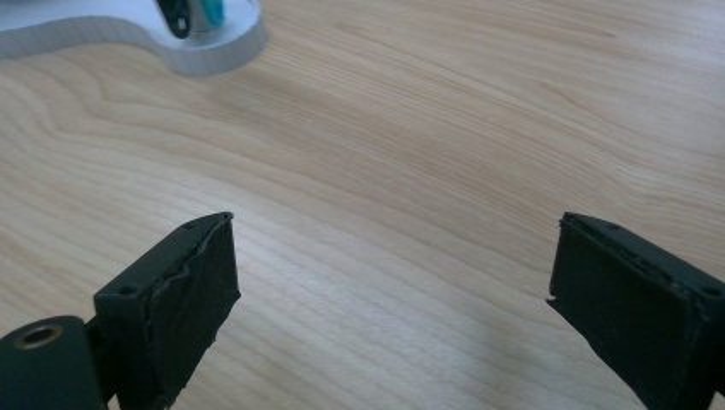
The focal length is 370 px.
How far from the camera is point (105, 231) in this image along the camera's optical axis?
14.3 centimetres

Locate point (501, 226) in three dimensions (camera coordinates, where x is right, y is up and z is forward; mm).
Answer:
(53, -8, 141)

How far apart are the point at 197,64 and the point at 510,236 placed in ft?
0.55

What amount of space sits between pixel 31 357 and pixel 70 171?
0.453 feet

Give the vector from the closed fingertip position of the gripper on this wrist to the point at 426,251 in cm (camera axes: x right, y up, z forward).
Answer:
(1.5, -1.1, 2.4)

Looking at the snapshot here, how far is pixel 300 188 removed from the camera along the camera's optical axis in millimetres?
152

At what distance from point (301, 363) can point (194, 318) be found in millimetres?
53

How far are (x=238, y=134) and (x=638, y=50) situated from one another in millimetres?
210

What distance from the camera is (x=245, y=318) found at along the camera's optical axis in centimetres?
12.4

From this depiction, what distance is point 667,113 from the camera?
0.17 m

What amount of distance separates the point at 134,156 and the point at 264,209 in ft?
0.22

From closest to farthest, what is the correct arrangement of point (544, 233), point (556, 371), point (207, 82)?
point (556, 371), point (544, 233), point (207, 82)

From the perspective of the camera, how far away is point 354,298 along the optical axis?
0.418ft

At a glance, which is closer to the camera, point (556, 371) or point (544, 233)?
point (556, 371)

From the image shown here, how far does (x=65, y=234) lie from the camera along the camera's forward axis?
0.467 feet

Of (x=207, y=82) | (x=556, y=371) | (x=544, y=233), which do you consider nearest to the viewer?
(x=556, y=371)

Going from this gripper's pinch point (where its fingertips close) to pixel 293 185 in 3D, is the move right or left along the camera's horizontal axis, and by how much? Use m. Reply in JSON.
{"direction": "left", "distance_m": 0.037}

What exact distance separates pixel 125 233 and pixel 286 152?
7.0 centimetres

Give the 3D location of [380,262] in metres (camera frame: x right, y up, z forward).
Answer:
(0.007, -0.021, 0.134)

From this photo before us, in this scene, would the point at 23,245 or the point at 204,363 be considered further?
the point at 23,245

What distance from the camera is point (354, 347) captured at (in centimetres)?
11.9

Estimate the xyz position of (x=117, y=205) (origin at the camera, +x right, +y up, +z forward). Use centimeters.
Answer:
(-9.9, 0.0, 14.9)

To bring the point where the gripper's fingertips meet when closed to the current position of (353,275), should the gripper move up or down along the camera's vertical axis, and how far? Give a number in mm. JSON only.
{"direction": "down", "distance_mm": 19}

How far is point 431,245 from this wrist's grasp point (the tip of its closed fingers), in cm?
3.1

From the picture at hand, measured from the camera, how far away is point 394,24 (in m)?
0.21

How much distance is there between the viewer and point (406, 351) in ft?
0.39

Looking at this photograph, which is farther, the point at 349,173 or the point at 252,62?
the point at 252,62
